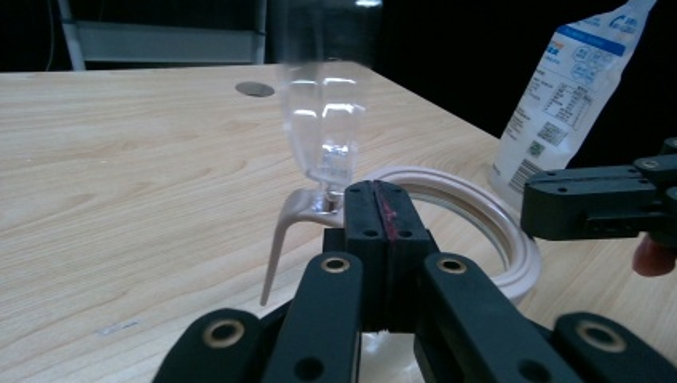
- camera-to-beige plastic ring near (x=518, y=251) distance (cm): 13.7
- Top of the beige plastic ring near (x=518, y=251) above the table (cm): 9.3
